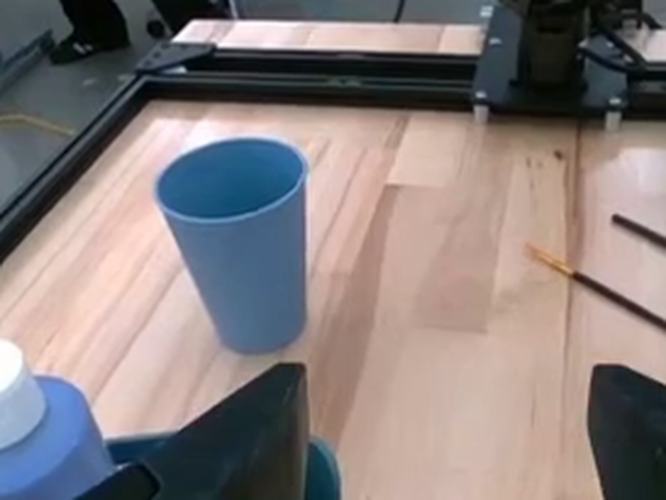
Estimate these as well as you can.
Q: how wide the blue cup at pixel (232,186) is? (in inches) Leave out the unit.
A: 3
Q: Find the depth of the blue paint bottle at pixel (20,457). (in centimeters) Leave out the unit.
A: 24
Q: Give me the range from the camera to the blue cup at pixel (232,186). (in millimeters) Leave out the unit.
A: 453
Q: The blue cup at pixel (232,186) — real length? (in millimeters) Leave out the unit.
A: 120
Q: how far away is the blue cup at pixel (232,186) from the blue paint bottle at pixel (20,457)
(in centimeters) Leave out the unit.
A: 24
